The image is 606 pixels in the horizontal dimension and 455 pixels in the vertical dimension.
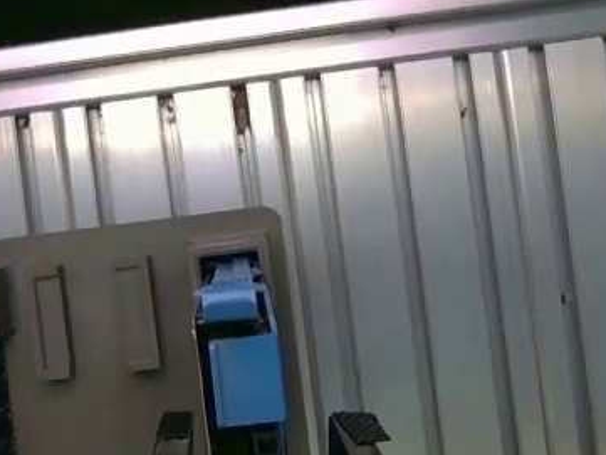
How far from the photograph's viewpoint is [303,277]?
1.188ft

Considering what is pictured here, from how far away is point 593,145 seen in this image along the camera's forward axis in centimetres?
37.2

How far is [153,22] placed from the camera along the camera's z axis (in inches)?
45.13

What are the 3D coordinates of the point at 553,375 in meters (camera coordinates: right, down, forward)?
(0.131, 0.078, 0.375)

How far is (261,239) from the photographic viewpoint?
0.320m

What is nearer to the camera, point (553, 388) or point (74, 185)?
point (74, 185)

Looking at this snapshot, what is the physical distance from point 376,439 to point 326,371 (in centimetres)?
21.6

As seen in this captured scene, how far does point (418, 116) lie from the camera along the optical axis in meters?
0.364

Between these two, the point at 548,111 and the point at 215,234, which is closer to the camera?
the point at 215,234

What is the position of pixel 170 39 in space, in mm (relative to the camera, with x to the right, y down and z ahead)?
(-72, -102, 349)

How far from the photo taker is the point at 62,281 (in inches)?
13.41

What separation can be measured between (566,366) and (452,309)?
2.66 inches

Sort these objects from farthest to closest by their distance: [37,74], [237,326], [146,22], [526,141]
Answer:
[146,22], [526,141], [37,74], [237,326]

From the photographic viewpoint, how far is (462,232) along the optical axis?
0.368 m

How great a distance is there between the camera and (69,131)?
0.349 meters

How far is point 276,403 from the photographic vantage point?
0.203m

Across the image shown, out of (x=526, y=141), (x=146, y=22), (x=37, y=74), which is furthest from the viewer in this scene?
(x=146, y=22)

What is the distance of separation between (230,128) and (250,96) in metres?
0.020

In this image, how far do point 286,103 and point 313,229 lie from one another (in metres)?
0.069

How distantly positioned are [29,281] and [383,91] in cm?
21.4

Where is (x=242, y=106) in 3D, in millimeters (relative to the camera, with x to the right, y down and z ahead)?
(-33, -66, 359)

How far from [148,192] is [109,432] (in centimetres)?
12.9
